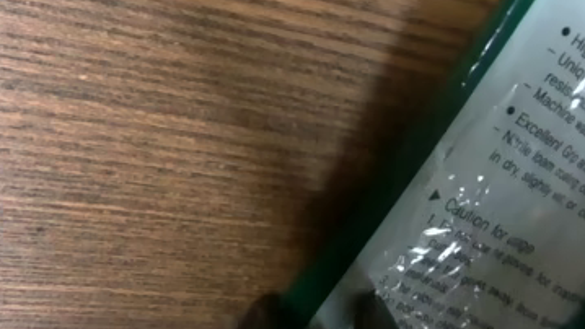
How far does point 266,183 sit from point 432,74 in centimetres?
3.6

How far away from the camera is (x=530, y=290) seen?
4.03 inches

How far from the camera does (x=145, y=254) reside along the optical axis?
3.60 inches

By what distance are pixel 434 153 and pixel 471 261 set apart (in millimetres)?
23

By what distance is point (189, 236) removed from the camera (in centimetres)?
9.2

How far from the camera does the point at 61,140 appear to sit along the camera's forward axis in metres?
0.082

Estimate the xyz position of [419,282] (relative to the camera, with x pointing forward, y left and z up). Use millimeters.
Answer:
(98, -23, -22)

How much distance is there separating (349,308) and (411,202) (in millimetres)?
22

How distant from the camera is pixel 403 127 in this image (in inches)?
3.76

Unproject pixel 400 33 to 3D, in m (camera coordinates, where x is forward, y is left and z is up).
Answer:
(0.090, -0.019, 0.023)

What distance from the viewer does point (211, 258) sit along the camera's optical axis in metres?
0.095

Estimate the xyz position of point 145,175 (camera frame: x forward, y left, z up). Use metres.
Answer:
(0.087, 0.024, -0.002)

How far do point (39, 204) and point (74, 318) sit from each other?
0.070 feet

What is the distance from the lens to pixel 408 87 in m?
0.093

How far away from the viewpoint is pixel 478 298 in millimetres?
101

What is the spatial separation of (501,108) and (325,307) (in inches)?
1.85

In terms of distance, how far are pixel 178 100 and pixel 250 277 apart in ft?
0.115

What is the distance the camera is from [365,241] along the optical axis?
9.4 cm
